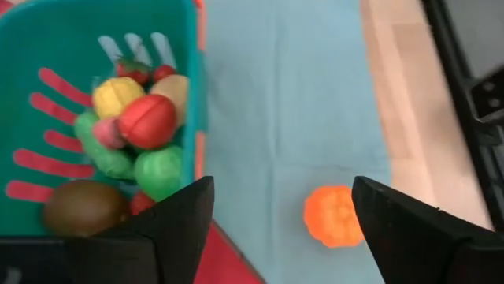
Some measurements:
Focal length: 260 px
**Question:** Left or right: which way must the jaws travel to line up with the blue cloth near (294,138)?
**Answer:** Right

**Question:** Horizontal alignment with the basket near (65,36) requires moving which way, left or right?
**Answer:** Left

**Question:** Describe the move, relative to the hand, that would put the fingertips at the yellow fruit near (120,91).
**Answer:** 13.5 cm to the left / 2.2 cm up / 14.1 cm forward

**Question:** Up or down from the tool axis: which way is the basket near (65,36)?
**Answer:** Up

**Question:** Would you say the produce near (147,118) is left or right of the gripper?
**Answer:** Left

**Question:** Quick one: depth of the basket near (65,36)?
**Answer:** 23.8 cm

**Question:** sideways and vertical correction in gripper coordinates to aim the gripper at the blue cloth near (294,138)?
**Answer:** 3.1 cm to the right / 2.8 cm down

